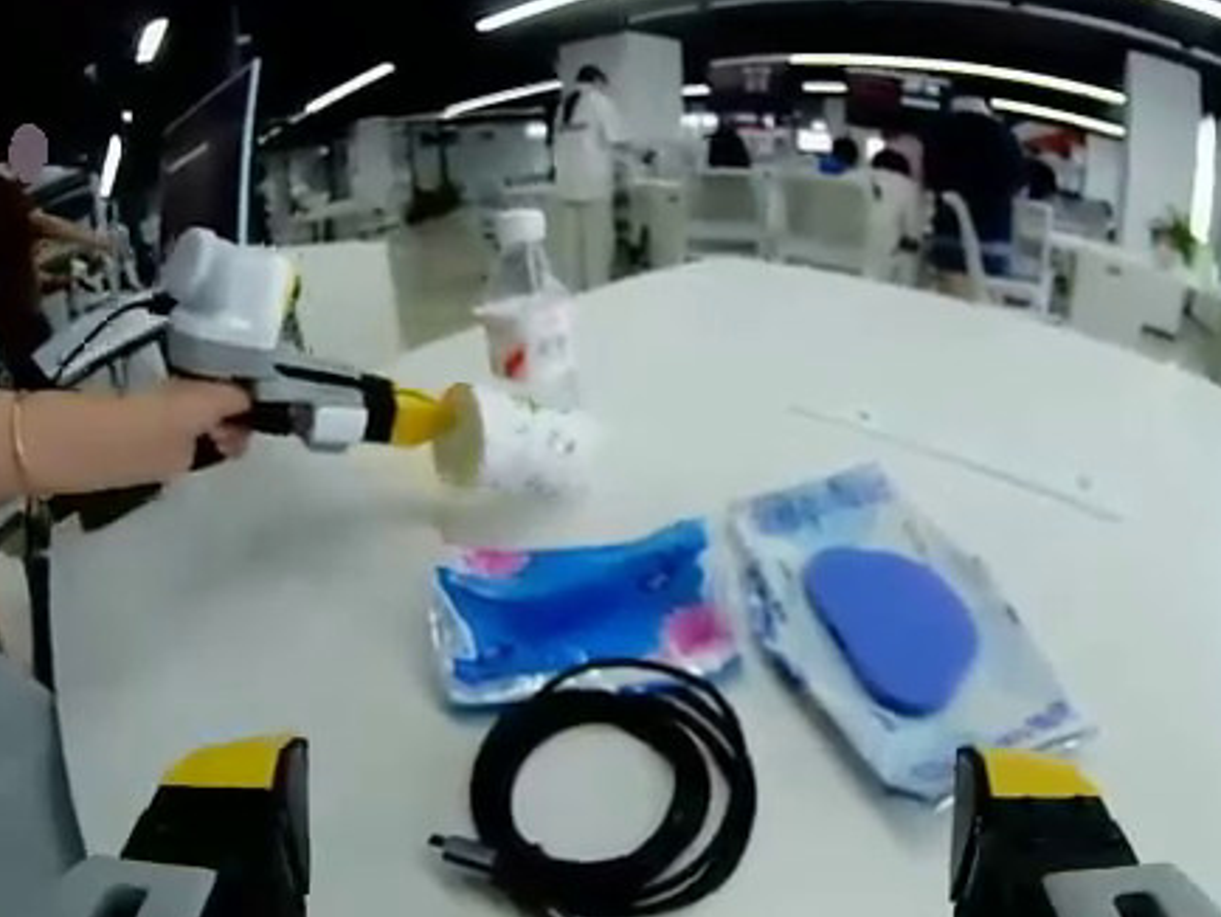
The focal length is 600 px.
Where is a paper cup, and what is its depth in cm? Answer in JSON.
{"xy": [507, 443], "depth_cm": 33.2}
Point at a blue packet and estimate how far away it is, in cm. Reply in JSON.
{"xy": [519, 617], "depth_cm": 26.3}
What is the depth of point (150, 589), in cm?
31.4
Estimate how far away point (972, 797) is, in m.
0.077
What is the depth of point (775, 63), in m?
2.718
